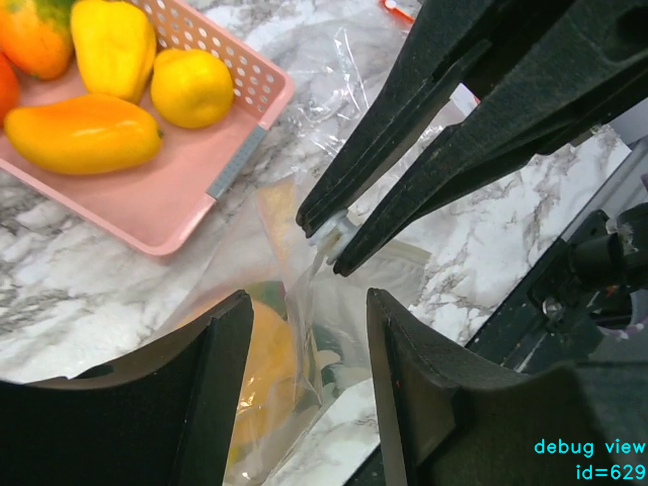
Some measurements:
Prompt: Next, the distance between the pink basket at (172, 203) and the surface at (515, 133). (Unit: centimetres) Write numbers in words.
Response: thirty-six centimetres

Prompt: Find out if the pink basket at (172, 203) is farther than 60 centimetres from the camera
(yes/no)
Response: no

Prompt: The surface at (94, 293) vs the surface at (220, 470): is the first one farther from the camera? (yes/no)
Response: yes

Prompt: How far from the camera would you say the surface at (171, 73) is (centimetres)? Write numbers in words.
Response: thirty-five centimetres

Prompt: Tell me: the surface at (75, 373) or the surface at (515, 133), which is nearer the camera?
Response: the surface at (515, 133)

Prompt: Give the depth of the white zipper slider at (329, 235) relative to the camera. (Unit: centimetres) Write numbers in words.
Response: eleven centimetres

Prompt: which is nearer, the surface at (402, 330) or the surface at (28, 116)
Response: the surface at (402, 330)

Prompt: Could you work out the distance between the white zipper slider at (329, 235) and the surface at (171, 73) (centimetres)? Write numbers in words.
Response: thirty-two centimetres

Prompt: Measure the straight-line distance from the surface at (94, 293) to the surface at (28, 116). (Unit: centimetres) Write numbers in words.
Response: sixteen centimetres

